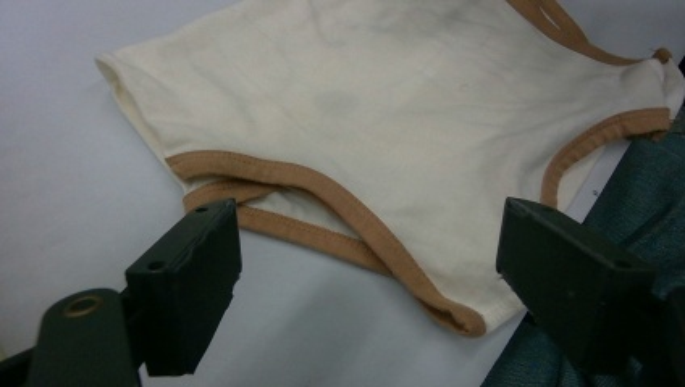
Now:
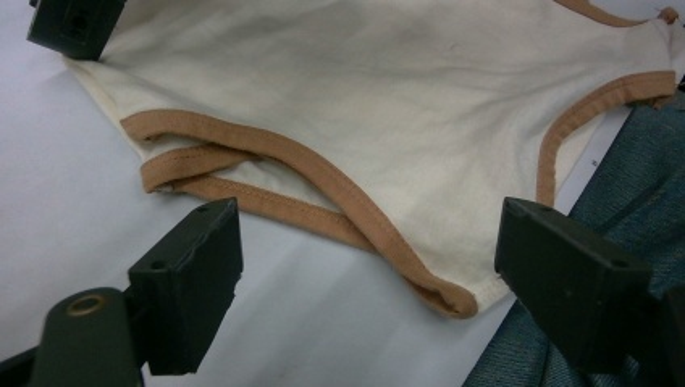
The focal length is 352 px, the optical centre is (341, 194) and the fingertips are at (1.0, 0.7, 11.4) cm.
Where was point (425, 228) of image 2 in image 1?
[436, 254]
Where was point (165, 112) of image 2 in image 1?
[206, 152]
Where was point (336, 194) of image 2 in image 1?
[356, 222]
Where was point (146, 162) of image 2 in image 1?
[187, 193]
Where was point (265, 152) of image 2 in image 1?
[293, 183]
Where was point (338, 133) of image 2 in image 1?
[358, 166]
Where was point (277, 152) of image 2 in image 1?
[303, 183]
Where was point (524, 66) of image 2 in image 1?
[527, 104]
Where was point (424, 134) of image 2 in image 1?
[435, 167]
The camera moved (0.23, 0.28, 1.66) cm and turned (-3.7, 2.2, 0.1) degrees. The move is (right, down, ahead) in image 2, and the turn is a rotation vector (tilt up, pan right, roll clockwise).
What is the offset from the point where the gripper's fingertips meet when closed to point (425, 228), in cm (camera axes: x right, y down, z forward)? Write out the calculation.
Match in image 1: (436, 254)
Lens distortion: small
With the camera's turn undone = (436, 254) rotated by (3.7, -2.2, -0.1) degrees = (421, 230)
Disparity in x = 421 - 425 = -4 px, too small to triangulate
Estimated depth: about 13.8 cm
Right of the camera = (x - centre x) * depth / focal length = (425 - 341) * 13.8 / 352 = 3.3 cm
Down from the camera = (y - centre y) * depth / focal length = (228 - 194) * 13.8 / 352 = 1.3 cm
From the fingertips = (right, down, depth) - fingertips = (3.3, 1.3, 13.8) - (1.0, 0.7, 11.4) = (2.3, 0.6, 2.4) cm
Between the fingers? no
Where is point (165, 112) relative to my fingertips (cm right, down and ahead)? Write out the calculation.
Match in image 1: (206, 152)
Lens distortion: small
With the camera's turn undone = (206, 152) rotated by (3.7, -2.2, -0.1) degrees = (189, 128)
Disparity in x = 189 - 165 = 24 px
Pixels from centre = 189 - 341 = -152 px
Depth = (focal length * move right - pixels from centre * move ahead) / disparity = (352 * 0.23 - (-152) * 1.66) / 24 = (80.96 - (-252.32)) / 24 = 333.28 / 24 = 13.9 cm
Right of the camera = (x - centre x) * depth / focal length = (165 - 341) * 13.9 / 352 = -7.0 cm
Down from the camera = (y - centre y) * depth / focal length = (112 - 194) * 13.9 / 352 = -3.2 cm
From the fingertips = (right, down, depth) - fingertips = (-7.0, -3.2, 13.9) - (1.0, 0.7, 11.4) = (-8.0, -3.9, 2.5) cm
Between the fingers? no
